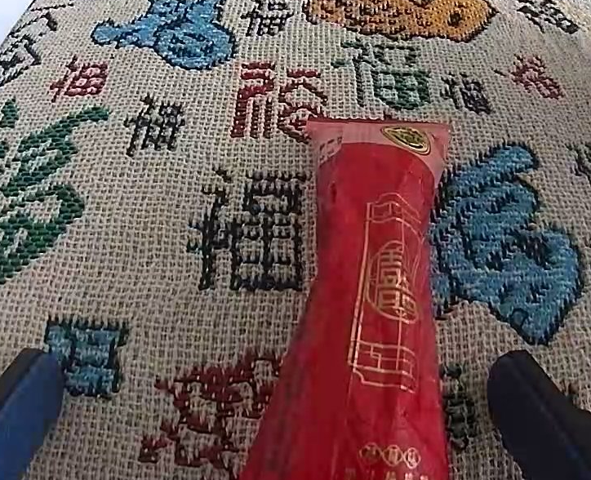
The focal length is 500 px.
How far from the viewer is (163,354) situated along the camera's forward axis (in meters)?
0.12

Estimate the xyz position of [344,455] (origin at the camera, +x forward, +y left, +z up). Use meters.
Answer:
(0.076, -0.008, -0.035)

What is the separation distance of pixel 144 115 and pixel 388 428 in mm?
124

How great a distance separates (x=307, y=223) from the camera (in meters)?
0.14

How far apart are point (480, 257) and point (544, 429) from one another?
0.06m

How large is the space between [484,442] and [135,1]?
21.1 cm

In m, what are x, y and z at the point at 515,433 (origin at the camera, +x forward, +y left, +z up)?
(0.094, -0.047, -0.041)

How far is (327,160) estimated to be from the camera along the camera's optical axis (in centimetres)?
12.2

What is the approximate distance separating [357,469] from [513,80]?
6.32 inches

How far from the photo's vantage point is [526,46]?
0.19 meters

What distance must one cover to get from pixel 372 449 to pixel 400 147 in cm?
7.4

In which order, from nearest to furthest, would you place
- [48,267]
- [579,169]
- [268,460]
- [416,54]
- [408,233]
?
[268,460] → [408,233] → [48,267] → [579,169] → [416,54]

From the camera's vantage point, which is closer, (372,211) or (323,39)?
(372,211)

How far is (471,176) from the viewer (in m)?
0.15

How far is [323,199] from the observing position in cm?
11.5

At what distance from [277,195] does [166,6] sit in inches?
4.43

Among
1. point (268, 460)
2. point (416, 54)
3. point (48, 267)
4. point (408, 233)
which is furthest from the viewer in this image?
point (416, 54)

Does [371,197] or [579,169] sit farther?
[579,169]

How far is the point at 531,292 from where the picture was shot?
12.8 centimetres

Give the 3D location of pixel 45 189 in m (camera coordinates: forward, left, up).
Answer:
(0.140, 0.077, 0.015)

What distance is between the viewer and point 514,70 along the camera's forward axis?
0.596 ft

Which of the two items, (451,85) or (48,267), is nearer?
(48,267)

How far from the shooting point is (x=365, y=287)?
9.6cm
